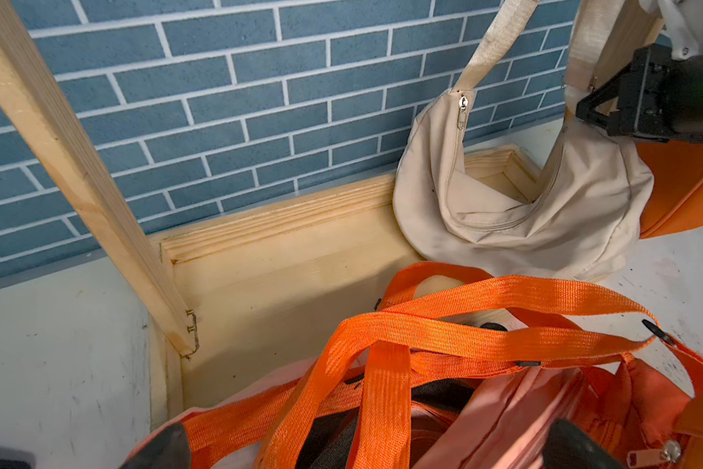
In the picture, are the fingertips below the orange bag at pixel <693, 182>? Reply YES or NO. YES
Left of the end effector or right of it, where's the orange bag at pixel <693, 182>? right
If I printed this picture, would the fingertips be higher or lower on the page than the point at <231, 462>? higher
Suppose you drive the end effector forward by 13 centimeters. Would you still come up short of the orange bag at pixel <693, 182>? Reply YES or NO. YES
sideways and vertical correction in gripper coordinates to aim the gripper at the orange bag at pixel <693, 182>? right 30.9 centimeters, down 3.6 centimeters
